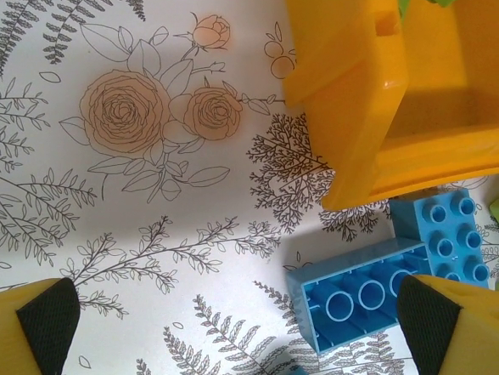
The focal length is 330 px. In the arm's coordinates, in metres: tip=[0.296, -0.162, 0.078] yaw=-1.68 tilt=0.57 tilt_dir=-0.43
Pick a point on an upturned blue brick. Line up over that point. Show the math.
Upturned blue brick: pixel (355, 303)
Going straight down, the gripper lands at: (208, 256)
Gap right in the image: about 0.067 m
Gap up in the image: about -0.022 m
Image right, in the arm's axes = (cos(yaw), sin(yaw)) = (cos(-1.68), sin(-1.68)) = (-0.109, -0.994)
Image up, in the arm's axes = (-sin(yaw), cos(yaw)) = (0.994, -0.109)
Move = gap right * image right + gap up * image up = 0.067 * (-0.109, -0.994) + (-0.022) * (0.994, -0.109) = (-0.029, -0.064) m
Target = tip + move = (0.296, -0.162) + (-0.029, -0.064) = (0.267, -0.226) m
Length of the move = sqrt((-0.029)^2 + (-0.064)^2) = 0.070 m
Lined up before moving (within 0.02 m)? 0.070 >= 0.02, so no
